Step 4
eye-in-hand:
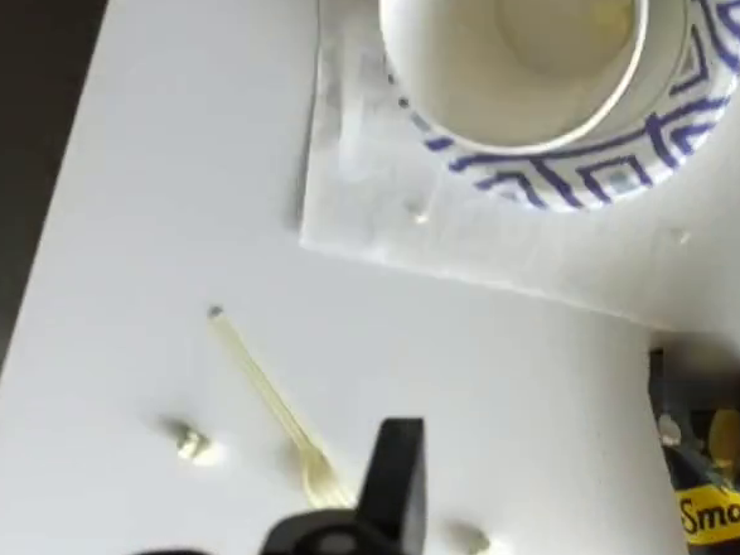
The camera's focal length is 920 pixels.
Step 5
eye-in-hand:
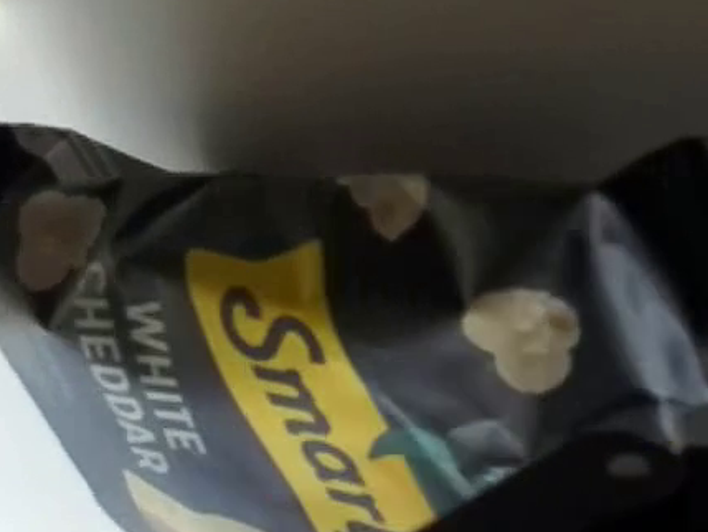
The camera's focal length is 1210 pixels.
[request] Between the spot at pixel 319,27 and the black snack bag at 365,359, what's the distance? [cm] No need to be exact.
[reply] 7 cm
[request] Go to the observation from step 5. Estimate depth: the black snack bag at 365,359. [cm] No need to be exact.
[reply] 18 cm
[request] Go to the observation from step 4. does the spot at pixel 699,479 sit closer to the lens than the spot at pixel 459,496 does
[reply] Yes
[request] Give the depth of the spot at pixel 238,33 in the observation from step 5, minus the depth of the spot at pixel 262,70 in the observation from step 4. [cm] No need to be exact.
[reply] -23 cm
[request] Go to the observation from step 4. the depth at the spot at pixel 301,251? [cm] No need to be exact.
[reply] 49 cm
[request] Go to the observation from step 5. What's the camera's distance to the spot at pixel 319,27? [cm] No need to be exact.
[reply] 22 cm
